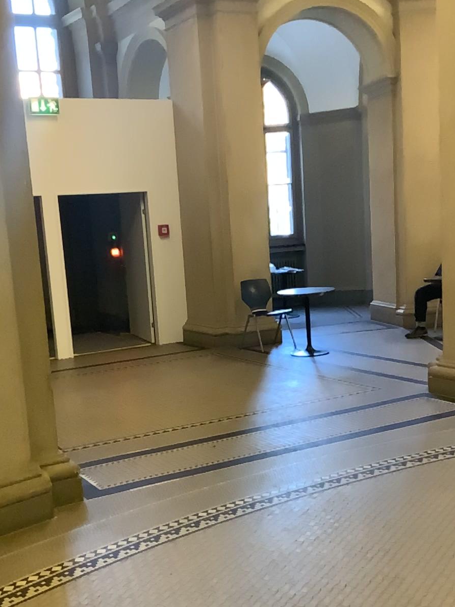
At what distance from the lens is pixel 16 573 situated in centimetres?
362

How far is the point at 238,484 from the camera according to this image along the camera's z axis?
4.65 metres

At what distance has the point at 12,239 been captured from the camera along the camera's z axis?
4.28 m

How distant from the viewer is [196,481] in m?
4.73

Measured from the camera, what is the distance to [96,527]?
414 cm

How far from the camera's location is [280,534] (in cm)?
393

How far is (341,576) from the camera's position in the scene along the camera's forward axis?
3421 mm

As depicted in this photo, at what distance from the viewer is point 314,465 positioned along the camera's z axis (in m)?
4.91
